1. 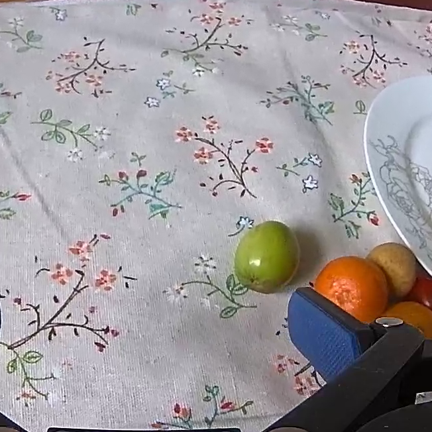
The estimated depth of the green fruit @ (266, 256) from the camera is 20.8 centimetres.
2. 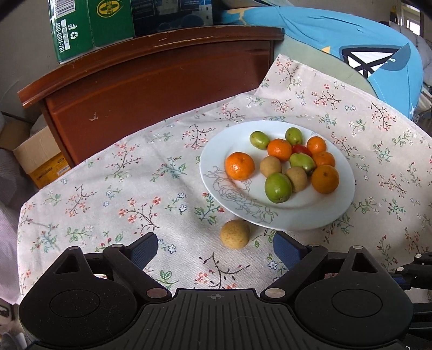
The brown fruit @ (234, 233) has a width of 2.7 centimetres.
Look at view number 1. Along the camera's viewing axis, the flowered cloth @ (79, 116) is 28.9 centimetres out.
